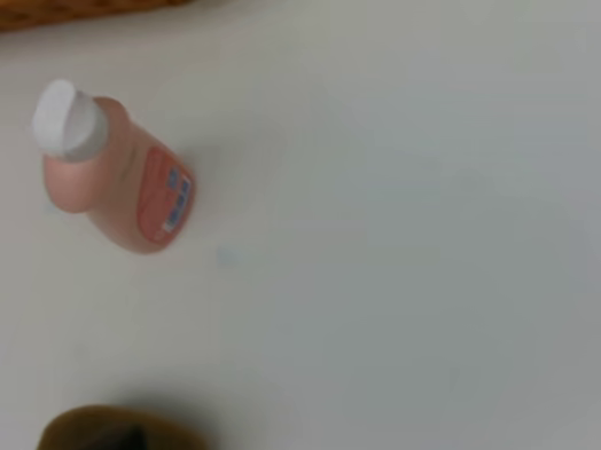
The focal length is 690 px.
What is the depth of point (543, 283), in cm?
35.3
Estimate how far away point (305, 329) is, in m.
0.356
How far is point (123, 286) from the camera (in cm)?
36.7
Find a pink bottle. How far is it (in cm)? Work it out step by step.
Position in the image: (108, 171)
Endpoints: (80, 212), (134, 123)
Size in pixels = sqrt((134 - 80)^2 + (212 - 123)^2) = 104 px
Real size ≈ 4.5 cm
Depth = focal length * real size / size in pixels = 690 * 4.5 / 104 = 29.9 cm
